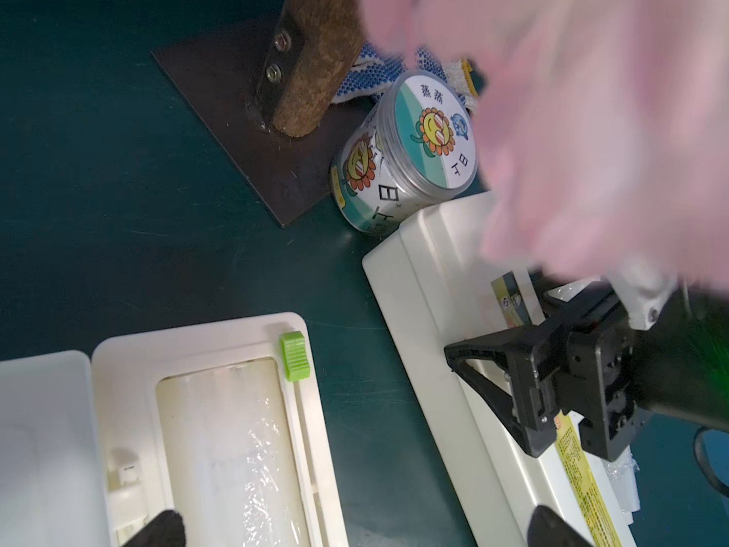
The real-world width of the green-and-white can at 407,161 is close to 7.9 cm.
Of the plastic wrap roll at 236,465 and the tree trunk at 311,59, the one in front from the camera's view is the plastic wrap roll.
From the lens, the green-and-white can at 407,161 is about 21.6 cm away.
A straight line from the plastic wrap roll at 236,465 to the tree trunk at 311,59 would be 21.8 cm long.
